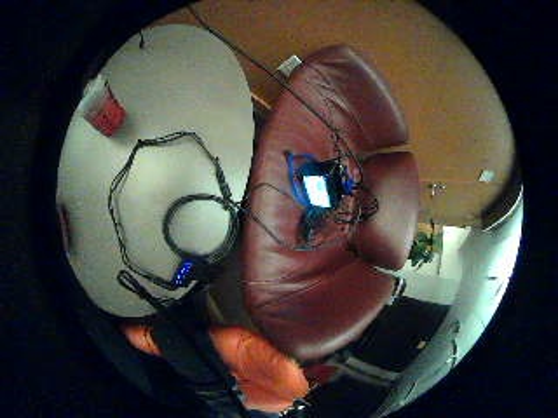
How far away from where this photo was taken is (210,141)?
0.253 metres

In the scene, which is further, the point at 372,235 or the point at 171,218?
the point at 372,235

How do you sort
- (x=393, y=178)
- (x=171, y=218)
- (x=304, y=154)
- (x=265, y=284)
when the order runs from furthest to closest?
(x=393, y=178), (x=304, y=154), (x=265, y=284), (x=171, y=218)

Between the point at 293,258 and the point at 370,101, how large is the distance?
638 mm

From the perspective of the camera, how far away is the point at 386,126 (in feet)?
1.468

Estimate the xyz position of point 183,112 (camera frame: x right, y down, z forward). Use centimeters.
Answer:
(-21.7, -19.5, 20.4)

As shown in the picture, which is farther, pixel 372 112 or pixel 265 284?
pixel 372 112

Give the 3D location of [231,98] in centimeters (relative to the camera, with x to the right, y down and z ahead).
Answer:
(-13.2, -26.2, 26.4)

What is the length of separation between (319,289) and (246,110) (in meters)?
0.528

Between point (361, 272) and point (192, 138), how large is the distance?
0.696 m

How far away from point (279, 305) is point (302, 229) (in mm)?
230

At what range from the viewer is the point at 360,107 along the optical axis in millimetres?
415

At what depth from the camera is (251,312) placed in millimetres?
249

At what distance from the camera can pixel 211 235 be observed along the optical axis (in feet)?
0.897

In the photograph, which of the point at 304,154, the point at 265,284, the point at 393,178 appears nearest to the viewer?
the point at 265,284

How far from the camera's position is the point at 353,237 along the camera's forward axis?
0.645 metres

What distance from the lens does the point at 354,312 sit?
0.867 ft

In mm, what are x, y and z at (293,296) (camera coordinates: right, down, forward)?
(27, 242, 285)

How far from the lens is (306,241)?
40.7cm

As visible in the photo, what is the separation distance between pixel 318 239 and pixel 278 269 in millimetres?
222

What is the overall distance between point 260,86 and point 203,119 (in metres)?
0.645

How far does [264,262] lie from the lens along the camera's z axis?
1.008ft

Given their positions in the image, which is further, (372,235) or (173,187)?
(372,235)
